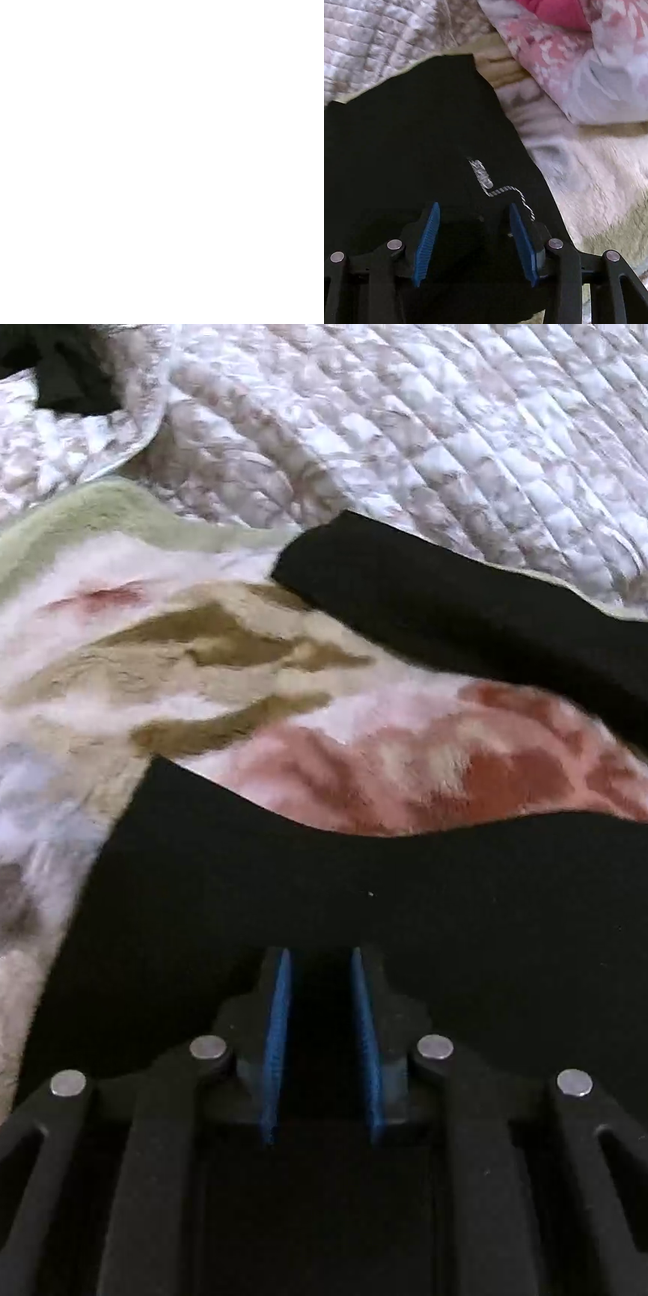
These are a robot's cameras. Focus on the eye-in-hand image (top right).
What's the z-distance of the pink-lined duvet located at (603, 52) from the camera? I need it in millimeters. 116 millimeters.
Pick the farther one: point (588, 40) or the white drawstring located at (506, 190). Point (588, 40).
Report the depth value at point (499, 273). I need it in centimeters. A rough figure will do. 11 centimeters.
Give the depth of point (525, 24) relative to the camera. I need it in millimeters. 271 millimeters.
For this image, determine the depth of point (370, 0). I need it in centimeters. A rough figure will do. 25 centimeters.
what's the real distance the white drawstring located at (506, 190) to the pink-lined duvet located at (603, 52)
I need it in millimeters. 131 millimeters.
